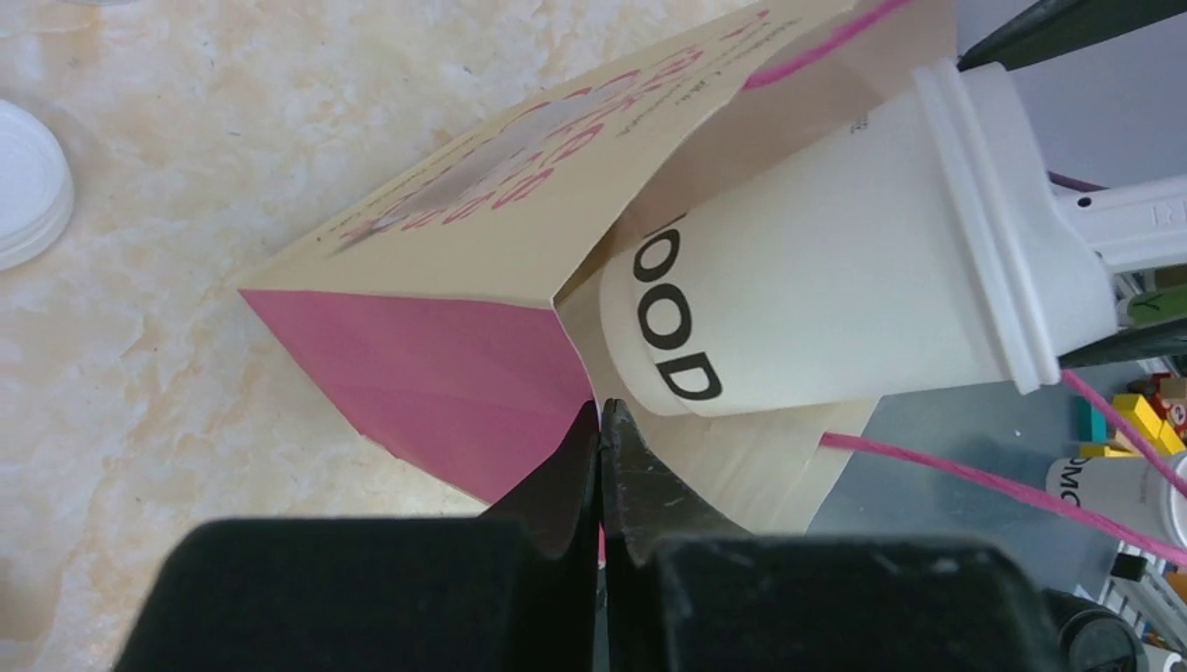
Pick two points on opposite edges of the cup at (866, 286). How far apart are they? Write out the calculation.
Actual size: about 12.1 cm
Opposite edges: (639, 400), (1050, 195)
Size in pixels = sqrt((1050 - 639)^2 + (400 - 195)^2) = 459 px
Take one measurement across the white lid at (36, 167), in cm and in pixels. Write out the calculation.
Actual size: about 6.9 cm
Opposite edges: (36, 119), (36, 255)
Size in pixels = 255 - 119 = 136 px
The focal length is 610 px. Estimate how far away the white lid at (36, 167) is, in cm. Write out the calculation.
Depth = focal length * actual size / size in pixels = 610 * 6.9 / 136 = 30.9 cm
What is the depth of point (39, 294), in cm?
32.0
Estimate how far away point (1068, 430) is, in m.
0.66
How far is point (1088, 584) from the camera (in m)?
0.65
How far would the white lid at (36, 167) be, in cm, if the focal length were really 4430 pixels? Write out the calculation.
Depth = focal length * actual size / size in pixels = 4430 * 6.9 / 136 = 224.8 cm
